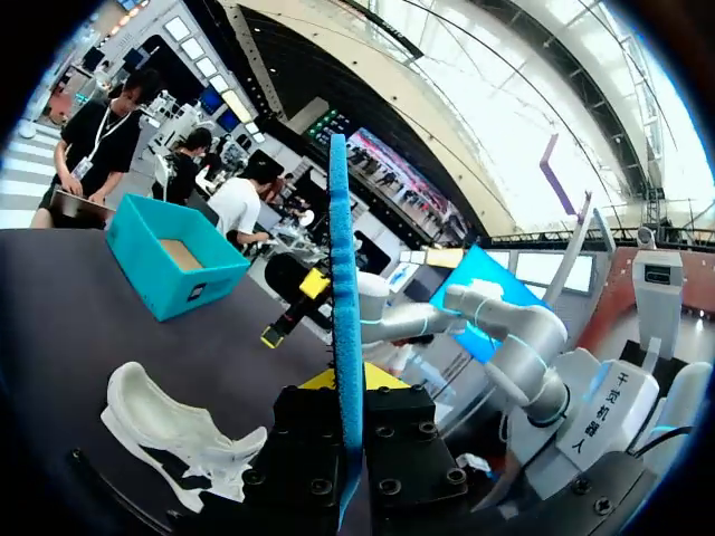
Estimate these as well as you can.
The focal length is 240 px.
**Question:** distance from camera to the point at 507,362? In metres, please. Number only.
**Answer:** 0.350

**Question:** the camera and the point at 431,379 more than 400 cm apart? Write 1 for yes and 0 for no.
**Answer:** 0

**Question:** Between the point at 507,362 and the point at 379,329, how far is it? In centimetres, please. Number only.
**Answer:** 30.5

